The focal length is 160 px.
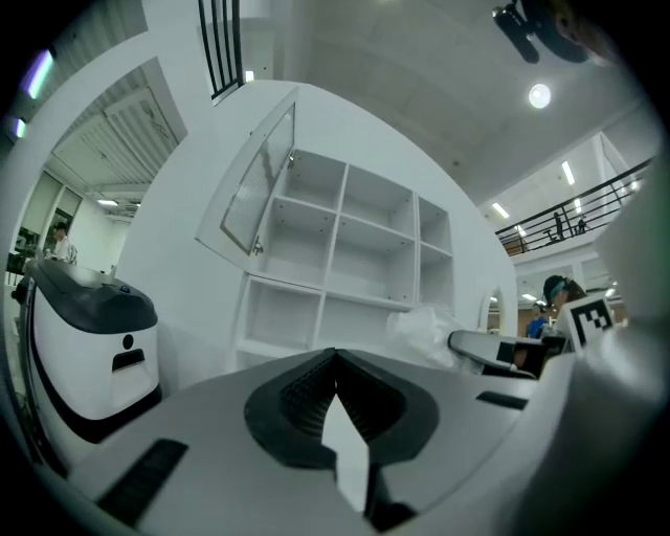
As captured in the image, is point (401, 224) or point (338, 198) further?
point (401, 224)

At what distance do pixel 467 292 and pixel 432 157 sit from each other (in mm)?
3904

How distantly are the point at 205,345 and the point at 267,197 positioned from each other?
708 mm

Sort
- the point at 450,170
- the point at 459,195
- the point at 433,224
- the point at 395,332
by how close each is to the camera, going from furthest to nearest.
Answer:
the point at 450,170
the point at 459,195
the point at 433,224
the point at 395,332

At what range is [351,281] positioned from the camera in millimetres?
839

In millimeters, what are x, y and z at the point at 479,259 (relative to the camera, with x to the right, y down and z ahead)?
(1429, -99, 1232)

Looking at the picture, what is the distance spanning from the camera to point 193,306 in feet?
1.910

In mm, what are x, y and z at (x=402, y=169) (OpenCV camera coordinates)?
(580, -860, 1162)

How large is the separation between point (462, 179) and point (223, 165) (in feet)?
16.773

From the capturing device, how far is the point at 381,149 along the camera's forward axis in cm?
115.7

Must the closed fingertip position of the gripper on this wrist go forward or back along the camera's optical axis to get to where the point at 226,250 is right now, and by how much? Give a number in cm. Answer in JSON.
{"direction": "forward", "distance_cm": 21.2}

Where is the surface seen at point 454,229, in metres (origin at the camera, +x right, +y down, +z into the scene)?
(1.067, -0.351, 1.187)

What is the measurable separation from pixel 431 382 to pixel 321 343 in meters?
0.756

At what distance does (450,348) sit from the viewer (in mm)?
145

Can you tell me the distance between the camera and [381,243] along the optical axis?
812 millimetres

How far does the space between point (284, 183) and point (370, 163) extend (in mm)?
754

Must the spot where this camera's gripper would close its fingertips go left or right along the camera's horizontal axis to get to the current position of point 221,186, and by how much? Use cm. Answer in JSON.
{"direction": "left", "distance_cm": 22.0}

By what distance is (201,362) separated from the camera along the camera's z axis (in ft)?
1.779

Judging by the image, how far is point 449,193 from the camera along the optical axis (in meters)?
1.304

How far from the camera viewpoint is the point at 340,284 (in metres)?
0.821

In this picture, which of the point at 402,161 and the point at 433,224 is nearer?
the point at 433,224

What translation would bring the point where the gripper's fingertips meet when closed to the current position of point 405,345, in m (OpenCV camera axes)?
(0.078, 0.040, 0.061)

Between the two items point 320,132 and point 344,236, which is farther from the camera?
point 320,132

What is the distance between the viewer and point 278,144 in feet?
1.454

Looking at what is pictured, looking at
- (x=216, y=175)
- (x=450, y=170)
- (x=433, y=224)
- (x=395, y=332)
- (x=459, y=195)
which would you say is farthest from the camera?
(x=450, y=170)

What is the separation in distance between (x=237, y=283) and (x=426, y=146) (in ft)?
15.782

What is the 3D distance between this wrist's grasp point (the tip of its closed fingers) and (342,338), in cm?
72.5
